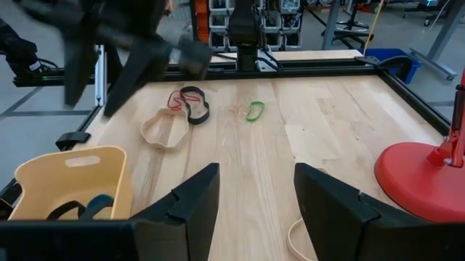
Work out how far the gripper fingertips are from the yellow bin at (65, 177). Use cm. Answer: approx. 34.9 cm
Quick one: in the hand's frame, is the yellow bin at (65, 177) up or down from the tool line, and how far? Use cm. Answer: 12.7 cm down
